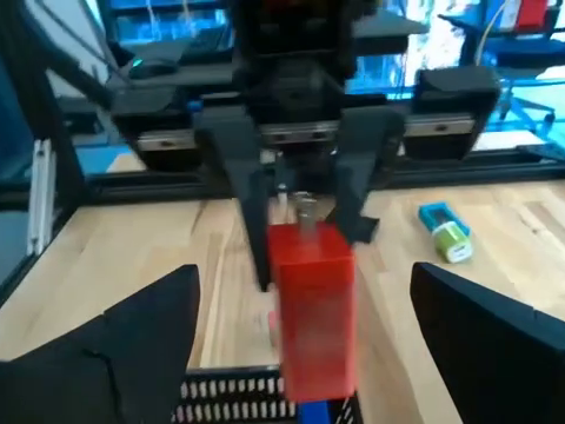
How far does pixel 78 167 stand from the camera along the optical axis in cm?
53.1

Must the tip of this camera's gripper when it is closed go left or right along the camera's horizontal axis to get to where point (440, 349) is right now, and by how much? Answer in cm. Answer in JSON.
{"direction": "right", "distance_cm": 2.9}

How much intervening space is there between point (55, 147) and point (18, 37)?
0.457ft

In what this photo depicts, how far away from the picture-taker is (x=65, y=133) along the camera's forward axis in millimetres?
506

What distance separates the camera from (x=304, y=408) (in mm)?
228

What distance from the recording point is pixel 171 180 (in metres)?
0.57

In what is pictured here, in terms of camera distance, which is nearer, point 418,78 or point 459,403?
point 459,403

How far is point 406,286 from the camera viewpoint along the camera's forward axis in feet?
1.28

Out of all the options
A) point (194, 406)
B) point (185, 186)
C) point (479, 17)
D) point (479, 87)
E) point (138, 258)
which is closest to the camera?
point (479, 87)

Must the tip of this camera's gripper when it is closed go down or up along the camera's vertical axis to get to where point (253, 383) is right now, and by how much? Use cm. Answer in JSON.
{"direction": "down", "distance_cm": 10.1}

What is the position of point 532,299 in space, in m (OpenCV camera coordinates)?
(0.240, 0.084, 0.367)

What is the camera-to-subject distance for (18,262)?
0.46 meters

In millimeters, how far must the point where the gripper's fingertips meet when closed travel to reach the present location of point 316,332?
32

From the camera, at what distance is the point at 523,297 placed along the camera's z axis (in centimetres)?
37.1

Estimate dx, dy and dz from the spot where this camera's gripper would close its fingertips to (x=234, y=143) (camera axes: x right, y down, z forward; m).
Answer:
(-0.030, -0.049, 0.061)

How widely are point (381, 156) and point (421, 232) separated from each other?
31.1cm

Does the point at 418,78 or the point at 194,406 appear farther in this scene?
the point at 194,406

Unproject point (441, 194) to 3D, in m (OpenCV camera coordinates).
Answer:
(0.221, -0.024, 0.531)

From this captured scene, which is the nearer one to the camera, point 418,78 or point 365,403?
point 418,78

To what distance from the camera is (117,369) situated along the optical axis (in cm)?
6.0

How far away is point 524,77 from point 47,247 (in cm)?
290.5

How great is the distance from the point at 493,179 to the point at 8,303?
62.8cm

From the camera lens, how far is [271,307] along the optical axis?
0.38 metres

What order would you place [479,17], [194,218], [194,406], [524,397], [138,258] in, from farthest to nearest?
[479,17] > [194,218] > [138,258] > [194,406] > [524,397]

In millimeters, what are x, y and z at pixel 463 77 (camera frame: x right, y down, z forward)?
(81, -61, 172)

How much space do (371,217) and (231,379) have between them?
0.30 meters

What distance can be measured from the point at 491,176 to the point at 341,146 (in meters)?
0.47
